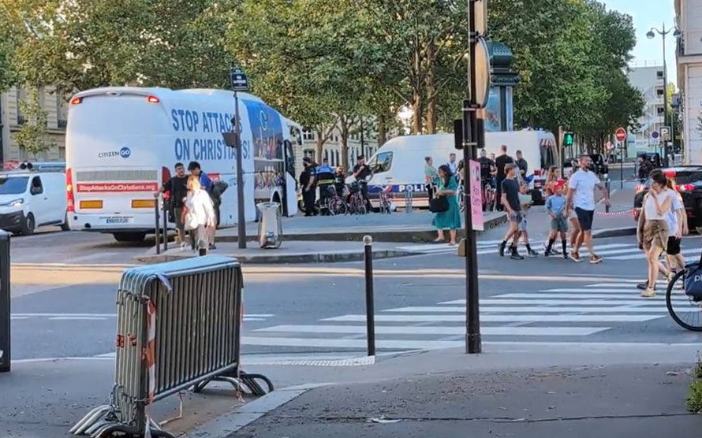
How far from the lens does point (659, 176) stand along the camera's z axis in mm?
15366

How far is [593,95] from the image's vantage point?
61578 millimetres

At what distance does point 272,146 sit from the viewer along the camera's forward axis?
3305 cm

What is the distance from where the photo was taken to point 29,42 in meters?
49.3

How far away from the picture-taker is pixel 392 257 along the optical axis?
22602 mm

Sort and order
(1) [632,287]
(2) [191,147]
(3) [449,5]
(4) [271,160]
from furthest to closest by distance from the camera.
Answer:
(3) [449,5], (4) [271,160], (2) [191,147], (1) [632,287]

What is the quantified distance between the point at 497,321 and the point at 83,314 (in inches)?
221

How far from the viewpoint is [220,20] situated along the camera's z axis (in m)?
50.8

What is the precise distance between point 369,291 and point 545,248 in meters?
11.5

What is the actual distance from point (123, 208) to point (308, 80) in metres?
16.8

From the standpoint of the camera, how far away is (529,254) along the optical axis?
21.7 m

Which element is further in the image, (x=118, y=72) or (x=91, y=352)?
(x=118, y=72)

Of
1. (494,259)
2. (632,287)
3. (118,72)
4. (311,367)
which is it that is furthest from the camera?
(118,72)

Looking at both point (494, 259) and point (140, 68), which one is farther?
point (140, 68)

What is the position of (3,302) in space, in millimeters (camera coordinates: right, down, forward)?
(-3092, 740, 9724)

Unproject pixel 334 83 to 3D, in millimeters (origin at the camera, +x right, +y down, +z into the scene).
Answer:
(-606, -5061, 41136)

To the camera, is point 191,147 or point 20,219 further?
point 20,219

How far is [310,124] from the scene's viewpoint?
60524mm

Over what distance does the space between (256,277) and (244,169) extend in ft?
38.0

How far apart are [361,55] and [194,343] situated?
33181mm

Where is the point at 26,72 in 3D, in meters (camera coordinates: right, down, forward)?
(-14.56, -6.60, 49.14)

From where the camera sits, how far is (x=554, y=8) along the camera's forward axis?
1634 inches

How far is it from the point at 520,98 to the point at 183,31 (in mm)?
15963
